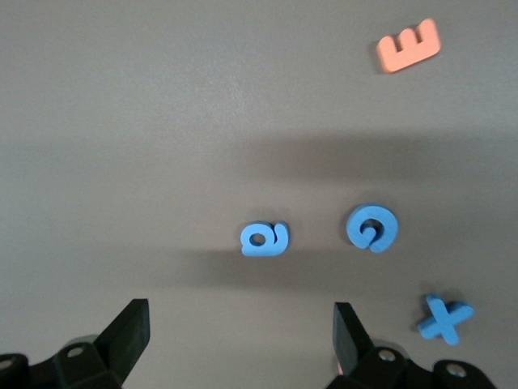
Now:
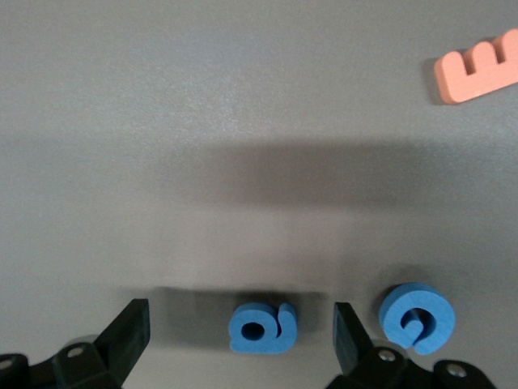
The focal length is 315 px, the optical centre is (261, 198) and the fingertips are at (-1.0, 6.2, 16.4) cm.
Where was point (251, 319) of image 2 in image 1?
[256, 231]
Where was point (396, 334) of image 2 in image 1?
[357, 238]
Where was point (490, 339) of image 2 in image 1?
[424, 241]
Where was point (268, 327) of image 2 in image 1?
[268, 236]
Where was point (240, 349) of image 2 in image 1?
[249, 252]
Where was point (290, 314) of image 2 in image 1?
[283, 227]
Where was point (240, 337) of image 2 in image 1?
[249, 244]
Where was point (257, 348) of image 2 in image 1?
[261, 251]
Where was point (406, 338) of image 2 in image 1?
[364, 241]
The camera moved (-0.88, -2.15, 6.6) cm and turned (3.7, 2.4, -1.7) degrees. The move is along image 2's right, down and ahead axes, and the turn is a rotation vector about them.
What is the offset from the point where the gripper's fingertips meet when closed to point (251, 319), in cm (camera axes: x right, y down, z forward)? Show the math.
In image 1: (256, 231)
Lens distortion: small
Without the rotation = (256, 231) rotated by (-3.7, -2.4, 1.7) degrees = (241, 251)
Disparity in y = 251 − 319 = -68 px
Pixels from centre = 251 − 198 = 53 px
Depth = (focal length × move down − pixels from centre × move ahead) ÷ disparity = (315 × (-2.15) − 53 × 6.6) ÷ (-68) = (-677.25 − 349.8) ÷ (-68) = -1027.05 ÷ (-68) = 15.1 cm
Right of the camera = (x − centre x) × depth ÷ focal length = (251 − 261) × 15.1 ÷ 315 = -0.5 cm
Down from the camera = (y − centre y) × depth ÷ focal length = (319 − 198) × 15.1 ÷ 315 = 5.8 cm
From the fingertips = (right, down, depth) − fingertips = (-0.5, 5.8, 15.1) − (-1.0, 6.2, 16.4) = (0.5, -0.4, -1.3) cm
Between the fingers? yes
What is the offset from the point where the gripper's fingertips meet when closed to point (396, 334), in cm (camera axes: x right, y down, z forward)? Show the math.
In image 1: (357, 238)
Lens distortion: small
Without the rotation = (357, 238) rotated by (-3.7, -2.4, 1.7) degrees = (342, 261)
Disparity in y = 261 − 334 = -73 px
Pixels from centre = 261 − 198 = 63 px
Depth = (focal length × move down − pixels from centre × move ahead) ÷ disparity = (315 × (-2.15) − 63 × 6.6) ÷ (-73) = (-677.25 − 415.8) ÷ (-73) = -1093.05 ÷ (-73) = 15.0 cm
Right of the camera = (x − centre x) × depth ÷ focal length = (396 − 261) × 15.0 ÷ 315 = 6.4 cm
Down from the camera = (y − centre y) × depth ÷ focal length = (334 − 198) × 15.0 ÷ 315 = 6.5 cm
From the fingertips = (right, down, depth) − fingertips = (6.4, 6.5, 15.0) − (-1.0, 6.2, 16.4) = (7.4, 0.3, -1.4) cm
Between the fingers? no
